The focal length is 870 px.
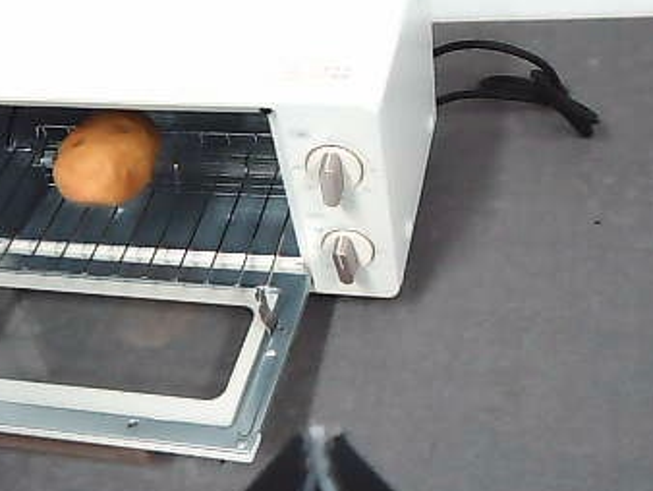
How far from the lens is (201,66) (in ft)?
1.793

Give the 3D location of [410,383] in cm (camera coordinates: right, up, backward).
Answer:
(6.0, -9.8, -61.3)

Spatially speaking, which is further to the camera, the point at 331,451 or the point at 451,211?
the point at 451,211

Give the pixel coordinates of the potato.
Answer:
[107, 159]

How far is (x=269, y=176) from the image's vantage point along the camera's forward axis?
27.60 inches

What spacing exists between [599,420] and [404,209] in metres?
0.195

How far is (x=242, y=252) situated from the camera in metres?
0.644

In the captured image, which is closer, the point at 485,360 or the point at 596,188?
the point at 485,360

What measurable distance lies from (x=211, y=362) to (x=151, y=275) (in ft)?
0.267

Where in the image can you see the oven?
[176,86]

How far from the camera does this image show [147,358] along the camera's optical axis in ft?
2.152

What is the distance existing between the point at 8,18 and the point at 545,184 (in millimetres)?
433

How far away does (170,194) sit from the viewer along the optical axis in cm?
70.4

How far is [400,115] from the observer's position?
57.9cm

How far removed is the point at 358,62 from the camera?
531 mm

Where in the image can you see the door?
(87,360)

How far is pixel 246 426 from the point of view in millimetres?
546

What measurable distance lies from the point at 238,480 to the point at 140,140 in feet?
0.819

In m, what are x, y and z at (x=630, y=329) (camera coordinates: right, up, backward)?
(0.217, -0.060, -0.622)

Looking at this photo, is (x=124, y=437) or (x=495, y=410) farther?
(x=495, y=410)
